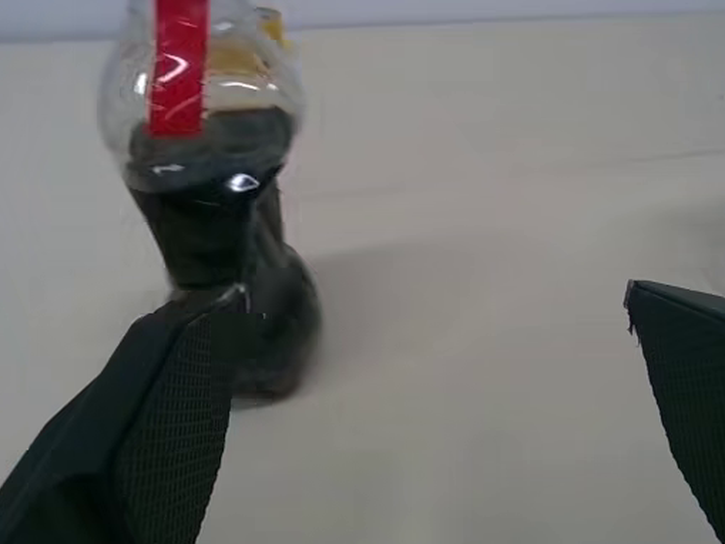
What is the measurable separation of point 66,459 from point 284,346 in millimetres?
143

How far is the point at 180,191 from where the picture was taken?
0.488 feet

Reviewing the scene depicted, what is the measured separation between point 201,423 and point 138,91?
9.8 centimetres

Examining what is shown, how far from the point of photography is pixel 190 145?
0.482 ft

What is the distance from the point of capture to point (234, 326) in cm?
9.8

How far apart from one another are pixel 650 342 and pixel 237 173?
10.9 centimetres

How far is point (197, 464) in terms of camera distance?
0.079 meters

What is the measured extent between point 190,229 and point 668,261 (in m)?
0.238

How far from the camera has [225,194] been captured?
0.154 m

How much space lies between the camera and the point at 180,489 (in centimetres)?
7.3

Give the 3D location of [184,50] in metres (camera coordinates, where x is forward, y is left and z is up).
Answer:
(0.143, 0.045, 0.057)

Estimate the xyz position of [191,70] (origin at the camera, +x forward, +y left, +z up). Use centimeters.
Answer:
(14.4, 4.4, 5.2)

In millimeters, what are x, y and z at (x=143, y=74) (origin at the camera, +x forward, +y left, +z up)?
(143, 56, 50)

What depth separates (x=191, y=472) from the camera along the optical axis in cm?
7.7

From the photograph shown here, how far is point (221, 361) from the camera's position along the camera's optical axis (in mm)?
91

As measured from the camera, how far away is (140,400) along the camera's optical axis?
65mm
